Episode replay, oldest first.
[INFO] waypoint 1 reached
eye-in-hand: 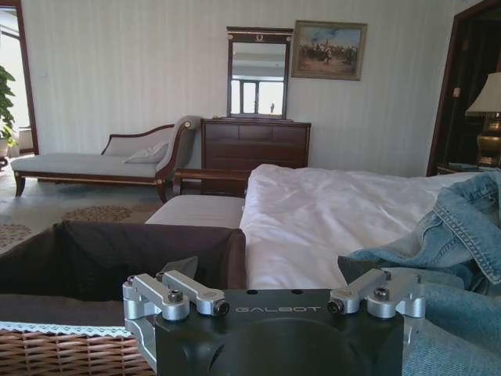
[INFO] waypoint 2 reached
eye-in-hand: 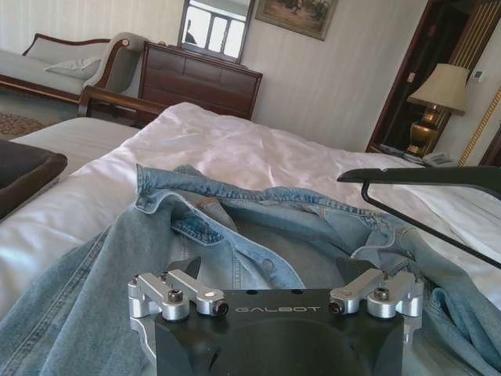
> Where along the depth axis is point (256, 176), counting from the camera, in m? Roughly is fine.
Approx. 0.9 metres
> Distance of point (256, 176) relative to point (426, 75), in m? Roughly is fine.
Approx. 3.5 metres
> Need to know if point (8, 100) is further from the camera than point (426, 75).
No
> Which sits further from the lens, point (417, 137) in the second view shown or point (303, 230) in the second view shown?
Point (417, 137) in the second view shown
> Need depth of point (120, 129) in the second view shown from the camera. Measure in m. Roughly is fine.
Approx. 1.5 metres
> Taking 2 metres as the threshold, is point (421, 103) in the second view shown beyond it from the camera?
Yes
